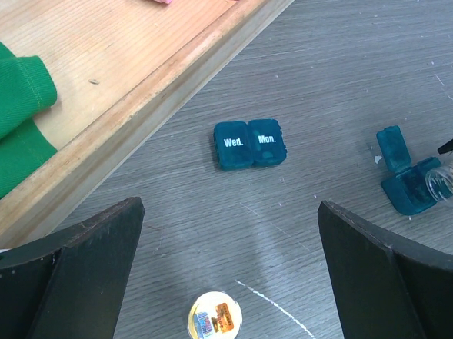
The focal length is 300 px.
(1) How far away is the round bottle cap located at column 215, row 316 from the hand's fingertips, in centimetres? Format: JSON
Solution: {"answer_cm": 10.1}
